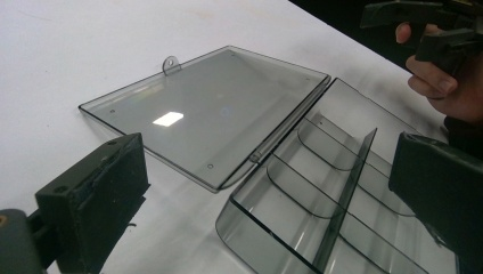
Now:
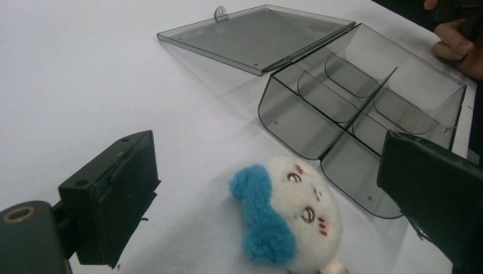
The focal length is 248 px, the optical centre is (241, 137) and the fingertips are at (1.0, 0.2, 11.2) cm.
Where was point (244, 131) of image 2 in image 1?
[199, 255]
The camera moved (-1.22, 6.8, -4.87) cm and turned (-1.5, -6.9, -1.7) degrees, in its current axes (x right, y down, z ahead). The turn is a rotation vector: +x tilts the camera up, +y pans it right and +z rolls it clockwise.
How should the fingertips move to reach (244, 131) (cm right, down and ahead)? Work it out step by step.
Match in image 1: (199, 255)
Lens distortion: small
With the camera's turn undone = (199, 255) rotated by (1.5, 6.9, 1.7) degrees = (226, 245)
Disparity in y = 245 - 131 = 114 px
Pixels from centre = 245 - 137 = 108 px
Depth = (focal length * move down - pixels from centre * move ahead) / disparity = (248 * 6.8 - 108 * (-4.87)) / 114 = (1686.4 - (-525.96)) / 114 = 2212.36 / 114 = 19.4 cm
Right of the camera = (x - centre x) * depth / focal length = (244 - 241) * 19.4 / 248 = 0.2 cm
Down from the camera = (y - centre y) * depth / focal length = (131 - 137) * 19.4 / 248 = -0.5 cm
Offset = (right, down, depth) - fingertips = (0.2, -0.5, 19.4) - (1.0, 0.2, 11.2) = (-0.8, -0.7, 8.2) cm
Between the fingers? no
